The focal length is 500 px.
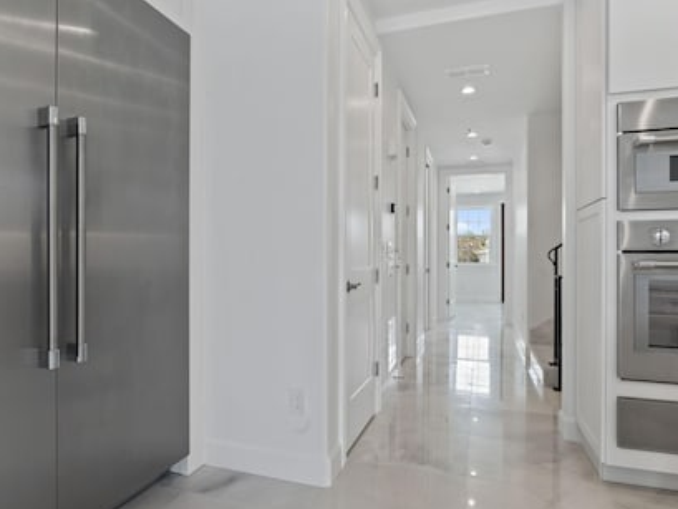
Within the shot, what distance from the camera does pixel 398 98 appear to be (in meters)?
4.53

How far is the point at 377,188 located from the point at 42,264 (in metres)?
2.27

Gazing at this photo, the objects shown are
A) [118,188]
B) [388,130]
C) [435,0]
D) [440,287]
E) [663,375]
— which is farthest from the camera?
[440,287]

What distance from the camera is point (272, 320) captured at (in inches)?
94.0

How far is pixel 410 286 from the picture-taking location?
523 cm

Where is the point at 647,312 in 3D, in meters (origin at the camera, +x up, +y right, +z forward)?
(-0.26, 1.39, 2.34)

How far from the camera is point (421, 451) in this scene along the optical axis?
8.94ft

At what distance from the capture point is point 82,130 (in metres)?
1.58

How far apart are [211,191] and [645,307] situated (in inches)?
83.0

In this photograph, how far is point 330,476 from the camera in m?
2.30

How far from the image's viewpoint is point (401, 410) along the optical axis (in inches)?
136

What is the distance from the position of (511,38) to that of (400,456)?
9.76ft

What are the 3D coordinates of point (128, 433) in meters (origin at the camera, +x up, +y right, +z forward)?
(-0.70, -0.82, 1.90)

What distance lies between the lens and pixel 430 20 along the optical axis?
3430 millimetres

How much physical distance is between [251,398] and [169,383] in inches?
16.8

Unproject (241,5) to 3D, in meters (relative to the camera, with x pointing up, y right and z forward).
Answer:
(1.22, -0.48, 2.44)

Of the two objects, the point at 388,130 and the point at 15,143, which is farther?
the point at 388,130

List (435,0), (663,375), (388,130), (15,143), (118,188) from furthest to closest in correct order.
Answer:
(388,130) > (435,0) > (663,375) > (118,188) > (15,143)

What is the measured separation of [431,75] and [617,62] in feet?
7.34

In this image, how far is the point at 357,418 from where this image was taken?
9.47 feet

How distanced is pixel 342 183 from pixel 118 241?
113 cm

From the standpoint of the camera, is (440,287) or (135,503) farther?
(440,287)

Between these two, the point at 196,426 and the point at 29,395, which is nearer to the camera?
the point at 29,395
